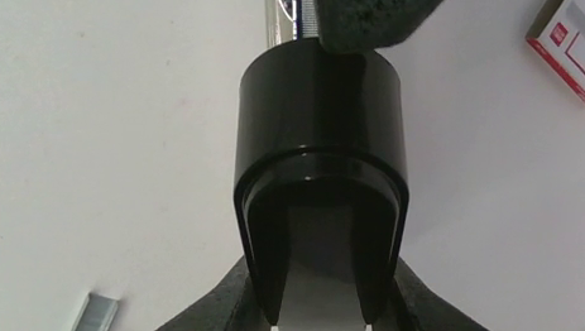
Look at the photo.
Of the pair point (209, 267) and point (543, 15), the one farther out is point (543, 15).
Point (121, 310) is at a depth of 23.7 centimetres.
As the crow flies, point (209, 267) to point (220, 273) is 0.6 centimetres.
